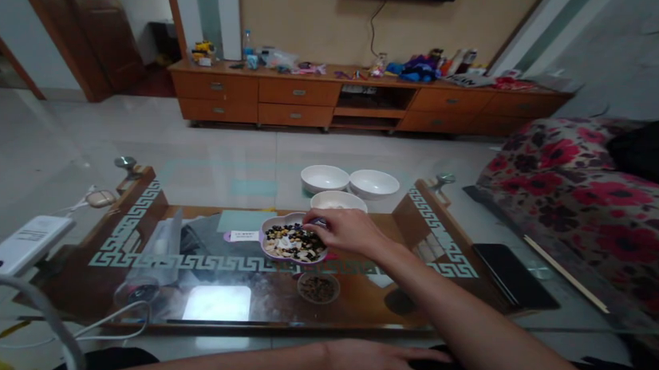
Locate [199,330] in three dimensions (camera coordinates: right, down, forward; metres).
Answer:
(-0.333, 0.500, 0.557)

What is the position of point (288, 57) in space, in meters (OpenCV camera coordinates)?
(-0.278, -1.090, 1.670)

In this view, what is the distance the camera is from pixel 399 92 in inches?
83.86

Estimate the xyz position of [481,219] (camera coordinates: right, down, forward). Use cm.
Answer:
(72.7, 23.5, 137.3)

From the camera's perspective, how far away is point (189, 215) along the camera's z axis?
0.874 metres

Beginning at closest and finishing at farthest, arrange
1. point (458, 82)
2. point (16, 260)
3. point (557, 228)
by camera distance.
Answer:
point (16, 260)
point (557, 228)
point (458, 82)

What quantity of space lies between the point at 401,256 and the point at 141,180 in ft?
2.355

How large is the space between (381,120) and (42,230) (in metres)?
2.059

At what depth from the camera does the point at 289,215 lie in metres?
0.497

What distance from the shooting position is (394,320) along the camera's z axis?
724 mm

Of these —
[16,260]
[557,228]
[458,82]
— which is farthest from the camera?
[458,82]

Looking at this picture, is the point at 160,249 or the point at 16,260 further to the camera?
the point at 160,249

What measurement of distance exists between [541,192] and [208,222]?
1285 mm

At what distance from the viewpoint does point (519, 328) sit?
0.936 feet

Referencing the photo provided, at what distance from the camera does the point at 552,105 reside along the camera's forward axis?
2151mm

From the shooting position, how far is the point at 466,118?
1.966 m

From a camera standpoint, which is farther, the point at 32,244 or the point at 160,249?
the point at 160,249

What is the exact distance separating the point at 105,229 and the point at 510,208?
155.3cm

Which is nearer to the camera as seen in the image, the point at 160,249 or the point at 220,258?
the point at 220,258

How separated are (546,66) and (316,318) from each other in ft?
8.933

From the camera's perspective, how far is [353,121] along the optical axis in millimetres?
2076

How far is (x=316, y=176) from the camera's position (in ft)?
2.049

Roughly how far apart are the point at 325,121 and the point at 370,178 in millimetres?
1351
